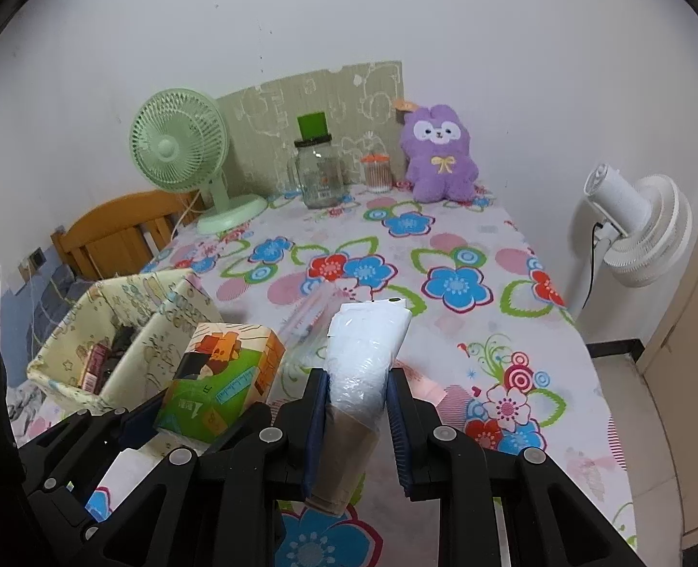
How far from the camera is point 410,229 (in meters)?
0.441

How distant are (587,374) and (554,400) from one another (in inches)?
1.96

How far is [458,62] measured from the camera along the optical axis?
46.5cm

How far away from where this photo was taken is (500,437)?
17.3 cm

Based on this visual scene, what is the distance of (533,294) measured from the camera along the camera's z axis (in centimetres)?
28.7

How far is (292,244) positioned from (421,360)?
0.948 ft

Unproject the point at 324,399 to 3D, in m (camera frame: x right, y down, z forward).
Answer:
(-0.009, 0.042, 0.102)

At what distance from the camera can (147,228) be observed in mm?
804

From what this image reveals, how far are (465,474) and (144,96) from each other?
95.6 cm

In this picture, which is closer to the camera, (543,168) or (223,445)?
(223,445)

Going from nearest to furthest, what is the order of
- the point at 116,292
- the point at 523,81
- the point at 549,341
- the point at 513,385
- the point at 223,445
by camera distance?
1. the point at 223,445
2. the point at 513,385
3. the point at 549,341
4. the point at 116,292
5. the point at 523,81

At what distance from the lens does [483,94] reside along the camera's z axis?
0.497 metres

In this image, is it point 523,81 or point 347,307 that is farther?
point 523,81

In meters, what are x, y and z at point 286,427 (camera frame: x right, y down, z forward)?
(-0.019, 0.043, 0.081)

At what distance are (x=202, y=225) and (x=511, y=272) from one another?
594 mm

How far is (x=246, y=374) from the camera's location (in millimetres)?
134

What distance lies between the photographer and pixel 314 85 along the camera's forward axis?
1.775ft

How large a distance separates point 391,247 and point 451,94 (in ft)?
1.319

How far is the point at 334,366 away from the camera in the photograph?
11.6cm

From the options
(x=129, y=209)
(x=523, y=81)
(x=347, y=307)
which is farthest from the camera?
(x=129, y=209)

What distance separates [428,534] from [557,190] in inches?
29.90

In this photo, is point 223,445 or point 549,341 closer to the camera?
point 223,445

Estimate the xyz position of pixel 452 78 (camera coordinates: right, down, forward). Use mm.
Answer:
(211, -437, 490)
